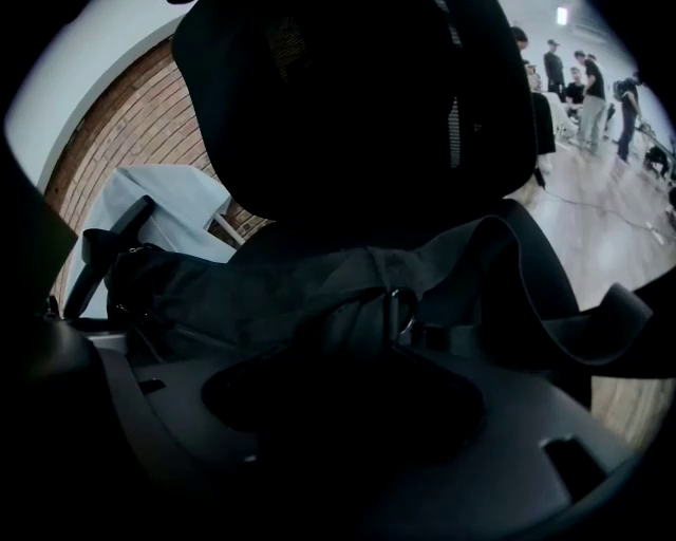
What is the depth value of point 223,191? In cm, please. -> It's about 61.6 centimeters away.
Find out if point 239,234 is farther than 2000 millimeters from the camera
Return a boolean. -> False
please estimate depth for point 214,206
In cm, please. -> Estimated at 58.7 centimeters.
